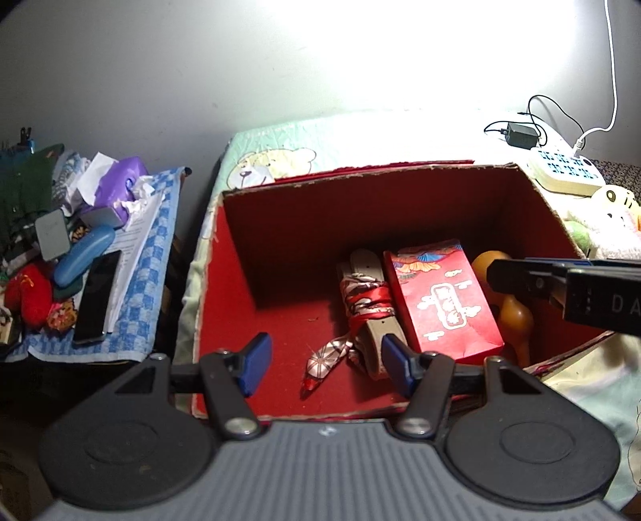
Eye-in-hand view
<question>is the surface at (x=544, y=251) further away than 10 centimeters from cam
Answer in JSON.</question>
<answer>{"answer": true}</answer>
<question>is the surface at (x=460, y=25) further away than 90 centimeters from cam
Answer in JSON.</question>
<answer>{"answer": false}</answer>
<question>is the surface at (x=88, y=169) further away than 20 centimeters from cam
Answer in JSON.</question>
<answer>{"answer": true}</answer>
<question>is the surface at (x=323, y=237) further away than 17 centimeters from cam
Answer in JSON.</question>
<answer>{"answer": true}</answer>
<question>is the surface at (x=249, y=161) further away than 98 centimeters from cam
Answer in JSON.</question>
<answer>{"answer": false}</answer>
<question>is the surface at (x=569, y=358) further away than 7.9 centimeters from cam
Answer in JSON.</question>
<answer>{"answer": true}</answer>
